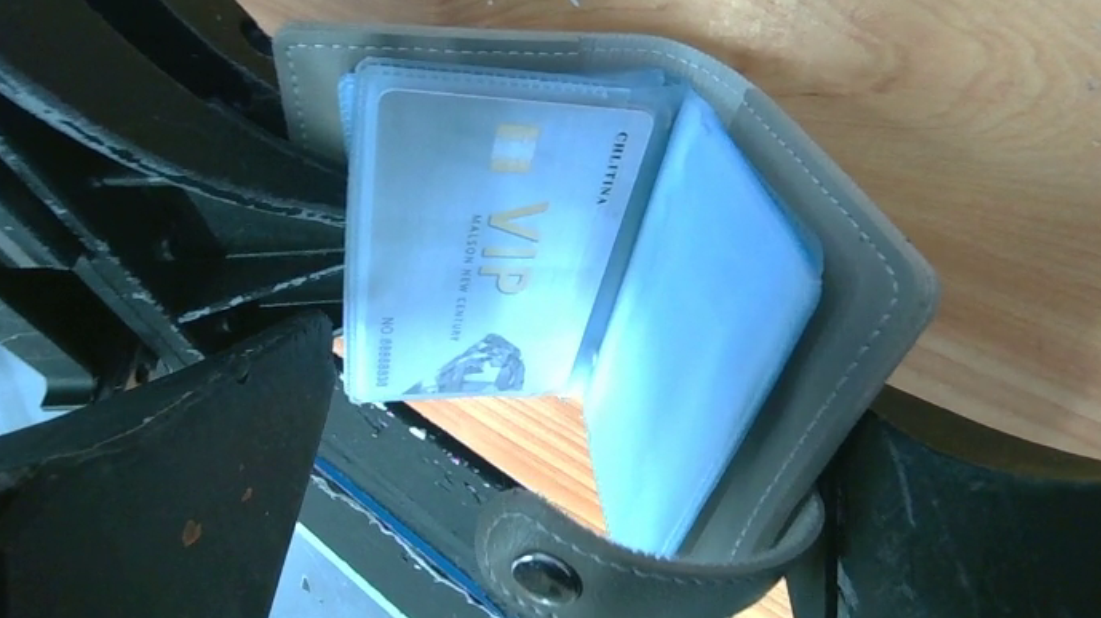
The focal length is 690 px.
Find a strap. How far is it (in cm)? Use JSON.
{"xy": [568, 580], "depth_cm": 7.8}
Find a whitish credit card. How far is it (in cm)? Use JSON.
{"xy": [492, 178], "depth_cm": 13.4}
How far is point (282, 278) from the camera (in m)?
0.150
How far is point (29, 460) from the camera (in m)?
0.070
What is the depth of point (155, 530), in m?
0.084
